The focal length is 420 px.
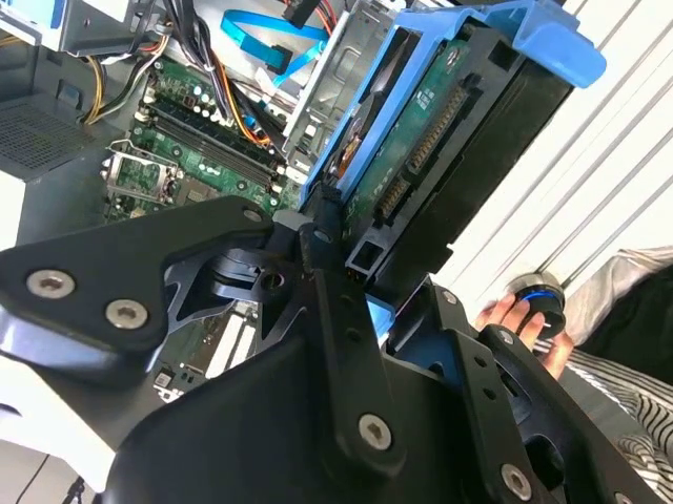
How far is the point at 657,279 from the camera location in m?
0.677

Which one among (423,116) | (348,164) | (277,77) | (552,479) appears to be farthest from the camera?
(277,77)

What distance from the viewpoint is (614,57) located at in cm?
38.5

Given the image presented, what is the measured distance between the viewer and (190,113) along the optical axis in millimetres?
413

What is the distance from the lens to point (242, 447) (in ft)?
0.201

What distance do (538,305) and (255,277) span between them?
450mm

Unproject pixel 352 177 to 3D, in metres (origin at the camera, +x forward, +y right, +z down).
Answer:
(0.154, 0.007, -0.026)

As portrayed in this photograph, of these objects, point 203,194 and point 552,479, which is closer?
point 552,479

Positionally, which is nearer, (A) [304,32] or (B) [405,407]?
(B) [405,407]

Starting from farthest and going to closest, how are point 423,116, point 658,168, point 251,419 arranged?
point 658,168 → point 423,116 → point 251,419

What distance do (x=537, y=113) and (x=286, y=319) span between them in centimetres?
8.0

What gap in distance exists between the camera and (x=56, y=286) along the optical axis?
0.223 feet

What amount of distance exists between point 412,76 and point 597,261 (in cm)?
45.9

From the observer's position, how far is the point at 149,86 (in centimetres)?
40.5

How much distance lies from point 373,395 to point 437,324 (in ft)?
0.153

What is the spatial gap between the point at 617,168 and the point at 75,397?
1.679 ft

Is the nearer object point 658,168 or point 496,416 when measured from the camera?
point 496,416

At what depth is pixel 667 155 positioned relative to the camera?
0.423 meters

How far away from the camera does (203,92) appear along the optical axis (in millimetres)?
403

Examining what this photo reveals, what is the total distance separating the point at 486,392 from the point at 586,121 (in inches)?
16.67

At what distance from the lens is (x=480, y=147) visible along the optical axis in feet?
0.349

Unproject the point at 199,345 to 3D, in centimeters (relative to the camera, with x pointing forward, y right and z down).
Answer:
(46.2, -15.1, 10.8)

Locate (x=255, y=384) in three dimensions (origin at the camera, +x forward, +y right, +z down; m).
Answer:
(0.072, -0.014, 0.024)
